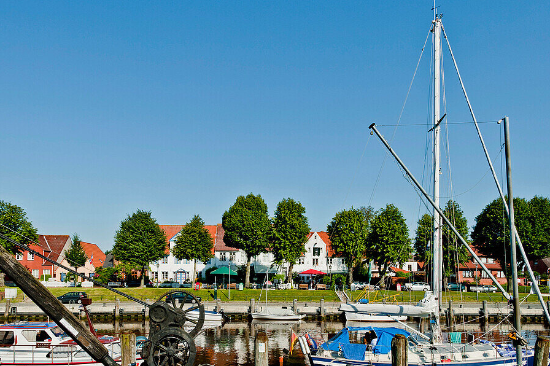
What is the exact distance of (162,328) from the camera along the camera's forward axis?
13.5m

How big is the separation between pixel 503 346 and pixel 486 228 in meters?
53.2

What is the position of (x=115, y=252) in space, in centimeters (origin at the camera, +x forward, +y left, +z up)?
(7414, 2388, -1042)

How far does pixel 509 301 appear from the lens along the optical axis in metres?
25.3

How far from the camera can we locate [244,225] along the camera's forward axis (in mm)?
73851

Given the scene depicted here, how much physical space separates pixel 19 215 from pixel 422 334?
2509 inches

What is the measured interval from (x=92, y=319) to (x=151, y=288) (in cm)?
1720

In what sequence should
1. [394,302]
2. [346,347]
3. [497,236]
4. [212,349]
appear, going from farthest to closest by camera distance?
[497,236], [394,302], [212,349], [346,347]

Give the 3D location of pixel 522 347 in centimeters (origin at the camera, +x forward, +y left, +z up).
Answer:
(1963, -946, -631)

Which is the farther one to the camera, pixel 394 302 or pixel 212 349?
pixel 394 302

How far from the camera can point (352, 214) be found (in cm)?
7630

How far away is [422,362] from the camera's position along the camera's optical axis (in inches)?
912

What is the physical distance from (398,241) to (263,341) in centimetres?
5803

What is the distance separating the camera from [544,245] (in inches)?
2901

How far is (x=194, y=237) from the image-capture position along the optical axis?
74.7m

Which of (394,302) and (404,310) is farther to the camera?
(394,302)

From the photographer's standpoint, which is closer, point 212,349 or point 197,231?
point 212,349

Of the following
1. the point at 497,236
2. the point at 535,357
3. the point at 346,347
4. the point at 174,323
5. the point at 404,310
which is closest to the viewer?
the point at 174,323

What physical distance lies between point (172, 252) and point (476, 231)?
153 feet

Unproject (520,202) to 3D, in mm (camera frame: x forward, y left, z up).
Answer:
(75548, -35944, -2889)

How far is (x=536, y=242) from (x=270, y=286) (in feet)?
125

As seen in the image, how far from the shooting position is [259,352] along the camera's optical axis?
17.3 m

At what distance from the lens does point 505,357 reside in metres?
23.6
